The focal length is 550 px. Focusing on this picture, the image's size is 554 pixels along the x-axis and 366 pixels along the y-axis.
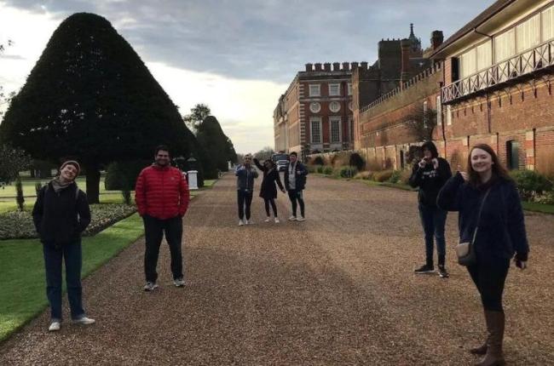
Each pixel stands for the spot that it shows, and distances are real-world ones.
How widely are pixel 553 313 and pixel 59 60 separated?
63.4 feet

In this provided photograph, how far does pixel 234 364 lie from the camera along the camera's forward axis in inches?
173

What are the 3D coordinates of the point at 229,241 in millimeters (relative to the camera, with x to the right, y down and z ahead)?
(-982, 1212, 11383)

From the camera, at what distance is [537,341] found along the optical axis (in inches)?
185

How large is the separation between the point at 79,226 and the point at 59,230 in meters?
0.21

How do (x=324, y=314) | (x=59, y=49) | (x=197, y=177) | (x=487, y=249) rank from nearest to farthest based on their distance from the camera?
1. (x=487, y=249)
2. (x=324, y=314)
3. (x=59, y=49)
4. (x=197, y=177)

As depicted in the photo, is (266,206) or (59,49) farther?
(59,49)

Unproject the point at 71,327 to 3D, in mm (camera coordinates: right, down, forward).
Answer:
(-2114, 1484, 5629)

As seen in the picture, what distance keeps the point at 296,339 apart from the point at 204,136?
5116cm

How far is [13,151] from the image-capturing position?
49.5 feet

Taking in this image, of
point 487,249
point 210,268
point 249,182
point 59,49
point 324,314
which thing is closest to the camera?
point 487,249

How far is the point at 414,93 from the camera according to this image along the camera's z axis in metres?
39.6

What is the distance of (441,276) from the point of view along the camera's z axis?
7.33 meters

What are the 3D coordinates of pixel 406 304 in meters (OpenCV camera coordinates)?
(1.42, 1.34, 6.03)

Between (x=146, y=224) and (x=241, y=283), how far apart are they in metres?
1.50

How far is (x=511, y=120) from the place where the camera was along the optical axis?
2338cm

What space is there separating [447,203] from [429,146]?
98.5 inches

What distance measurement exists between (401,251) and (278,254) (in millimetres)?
2153

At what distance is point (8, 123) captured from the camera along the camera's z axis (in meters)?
19.9

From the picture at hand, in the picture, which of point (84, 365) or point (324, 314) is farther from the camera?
point (324, 314)

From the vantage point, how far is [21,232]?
1297 cm

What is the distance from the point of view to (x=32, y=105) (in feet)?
65.2
